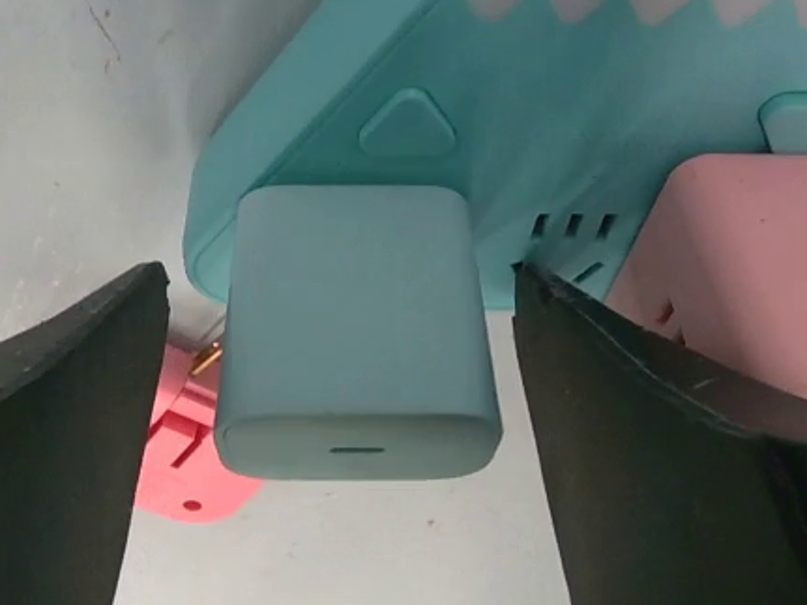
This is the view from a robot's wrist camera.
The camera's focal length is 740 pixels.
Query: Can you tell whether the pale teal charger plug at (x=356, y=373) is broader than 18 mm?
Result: Yes.
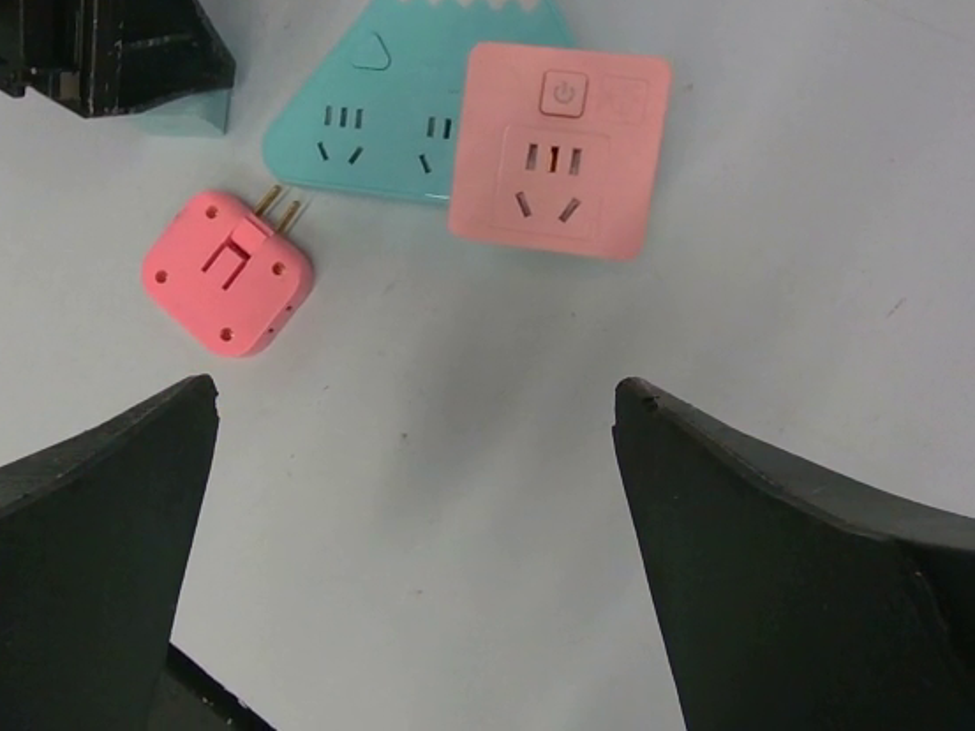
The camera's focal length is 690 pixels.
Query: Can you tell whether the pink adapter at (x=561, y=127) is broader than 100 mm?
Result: No.
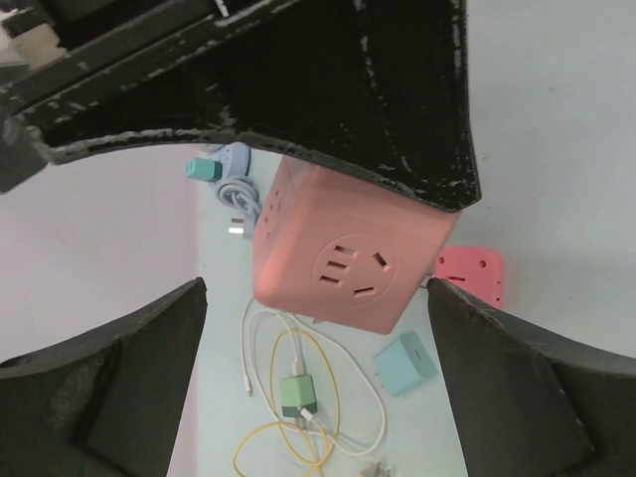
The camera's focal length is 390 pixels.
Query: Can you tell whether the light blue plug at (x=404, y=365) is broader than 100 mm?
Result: No.
